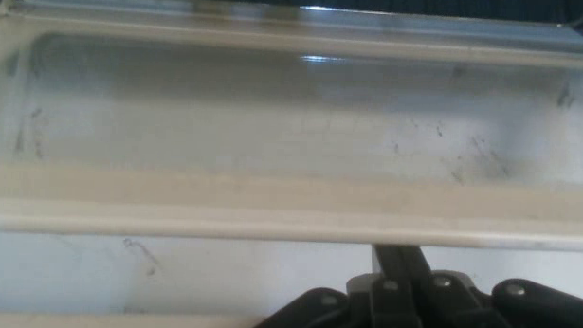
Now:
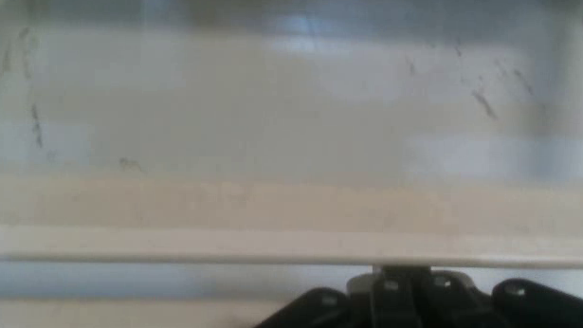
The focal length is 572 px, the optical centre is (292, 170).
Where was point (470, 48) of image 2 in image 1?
[451, 131]
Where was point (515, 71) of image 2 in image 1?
[492, 154]
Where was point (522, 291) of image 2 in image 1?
on the gripper
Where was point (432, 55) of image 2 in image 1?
[415, 137]
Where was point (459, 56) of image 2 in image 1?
[440, 139]
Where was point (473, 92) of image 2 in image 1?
[452, 174]
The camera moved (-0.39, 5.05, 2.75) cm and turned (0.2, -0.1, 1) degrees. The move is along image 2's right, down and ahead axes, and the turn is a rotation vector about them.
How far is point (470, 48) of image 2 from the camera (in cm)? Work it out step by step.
Same point in image 1: (451, 131)
Lens distortion: small
Corrected for the turn = (451, 131) rotated by (-0.2, 0.1, -1) degrees = (451, 130)
Parallax in y = 130 - 48 = 82 px
Pixels from centre = 130 - 170 = -40 px
Depth = (focal length * move down - pixels from centre * move ahead) / parallax = (572 * 5.05 - (-40) * 2.75) / 82 = (2888.6 - (-110)) / 82 = 2998.6 / 82 = 36.6 cm
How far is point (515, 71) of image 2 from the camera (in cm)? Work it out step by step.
Same point in image 1: (492, 154)
Lens distortion: small
Corrected for the turn = (492, 154) rotated by (-0.2, 0.1, -1) degrees = (493, 152)
Parallax in y = 152 - 71 = 81 px
Pixels from centre = 152 - 170 = -18 px
Depth = (focal length * move down - pixels from centre * move ahead) / parallax = (572 * 5.05 - (-18) * 2.75) / 81 = (2888.6 - (-49.5)) / 81 = 2938.1 / 81 = 36.3 cm
